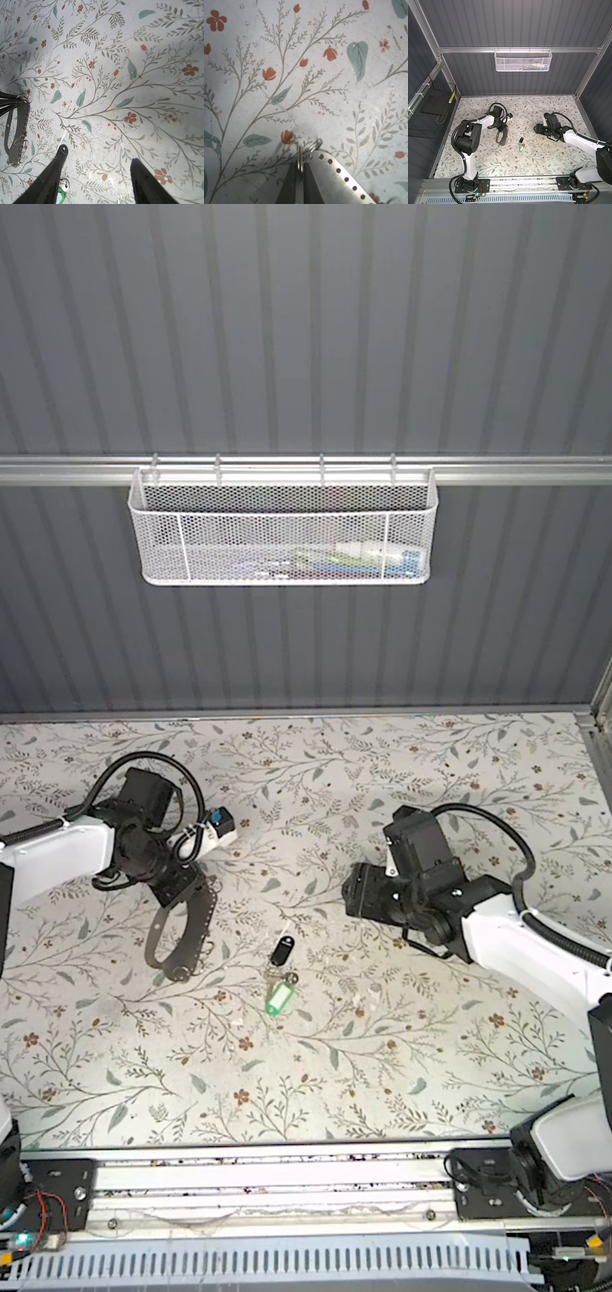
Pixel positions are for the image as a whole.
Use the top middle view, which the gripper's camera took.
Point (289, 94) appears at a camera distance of 101 mm.
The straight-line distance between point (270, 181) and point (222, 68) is 100 mm.
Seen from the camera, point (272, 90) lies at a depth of 100 mm.
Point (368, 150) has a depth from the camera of 108 mm.
